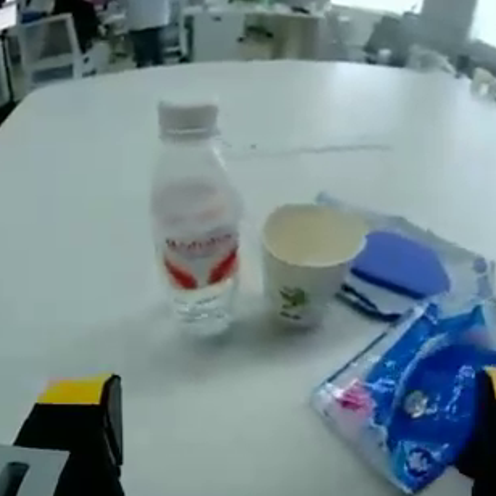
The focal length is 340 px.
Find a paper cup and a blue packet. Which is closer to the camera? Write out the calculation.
Paper cup: pixel (311, 242), depth ≈ 24.1 cm
Blue packet: pixel (398, 403), depth ≈ 19.2 cm
Comparison: 19.2 < 24.1
Closer to the camera: blue packet
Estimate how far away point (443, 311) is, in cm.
25.1
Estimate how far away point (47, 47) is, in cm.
158.9
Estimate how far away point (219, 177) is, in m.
0.183
